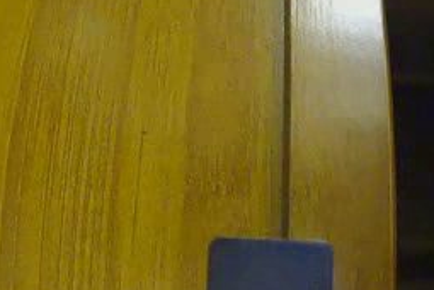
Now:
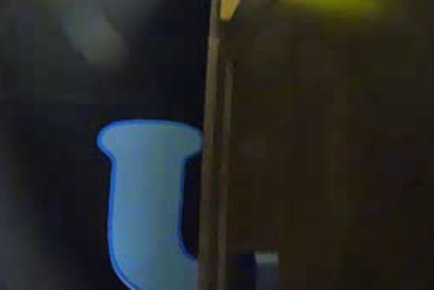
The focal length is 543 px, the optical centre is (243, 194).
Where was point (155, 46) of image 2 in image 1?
out of view
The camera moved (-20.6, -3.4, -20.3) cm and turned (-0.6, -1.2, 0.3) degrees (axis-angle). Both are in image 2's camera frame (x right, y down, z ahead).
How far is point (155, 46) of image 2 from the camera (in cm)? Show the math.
In image 1: out of view, so can't triangulate
Depth by eye: about 86.4 cm
